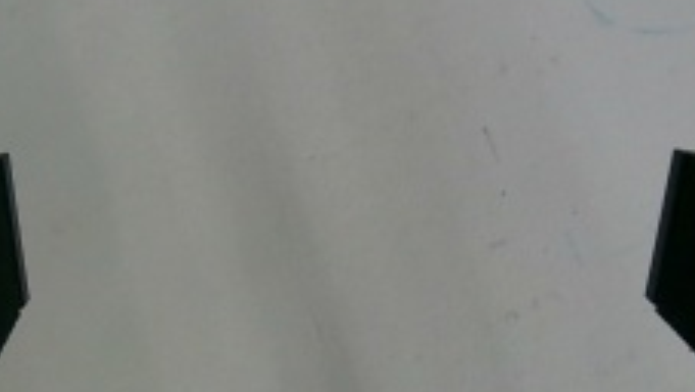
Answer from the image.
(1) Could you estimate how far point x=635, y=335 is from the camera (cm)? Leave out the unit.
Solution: 27.6
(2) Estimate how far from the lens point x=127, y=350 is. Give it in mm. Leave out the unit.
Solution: 247
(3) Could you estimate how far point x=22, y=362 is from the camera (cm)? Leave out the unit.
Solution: 24.1
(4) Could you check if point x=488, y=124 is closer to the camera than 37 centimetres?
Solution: Yes.
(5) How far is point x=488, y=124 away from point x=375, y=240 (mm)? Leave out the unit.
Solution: 66
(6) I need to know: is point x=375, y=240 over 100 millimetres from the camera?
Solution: Yes.
